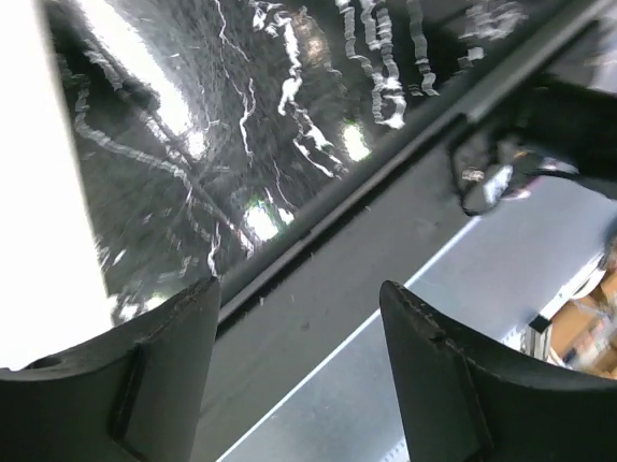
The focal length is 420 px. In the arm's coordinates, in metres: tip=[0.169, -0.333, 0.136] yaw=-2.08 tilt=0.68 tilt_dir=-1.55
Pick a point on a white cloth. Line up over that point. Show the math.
White cloth: pixel (13, 185)
Where the gripper would land: (180, 177)
Error right in the picture ≈ -0.076 m
Error up in the picture ≈ 0.015 m
Picture right, in the arm's axes = (cos(yaw), sin(yaw)) = (cos(-2.08), sin(-2.08)) = (-0.487, -0.873)
Picture up, in the arm's axes = (-sin(yaw), cos(yaw)) = (0.873, -0.487)
Move = error right × picture right + error up × picture up = -0.076 × (-0.487, -0.873) + 0.015 × (0.873, -0.487) = (0.050, 0.059) m
New position = tip + move = (0.169, -0.333) + (0.050, 0.059) = (0.219, -0.274) m
Length of the move = √(0.050² + 0.059²) = 0.077 m
Lined up to begin with (within 0.02 m)? 0.077 ≥ 0.02, so no
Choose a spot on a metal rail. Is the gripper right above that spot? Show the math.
Metal rail: pixel (313, 401)
Where the gripper would land: (180, 177)
Error right in the picture ≈ 0.101 m
Error up in the picture ≈ -0.276 m
Picture right, in the arm's axes = (cos(yaw), sin(yaw)) = (cos(-2.08), sin(-2.08)) = (-0.487, -0.873)
Picture up, in the arm's axes = (-sin(yaw), cos(yaw)) = (0.873, -0.487)
Move = error right × picture right + error up × picture up = 0.101 × (-0.487, -0.873) + (-0.276) × (0.873, -0.487) = (-0.290, 0.046) m
New position = tip + move = (0.169, -0.333) + (-0.290, 0.046) = (-0.121, -0.287) m
Length of the move = √((-0.290)² + 0.046²) = 0.294 m
Lined up (within 0.02 m)? 0.294 ≥ 0.02, so no
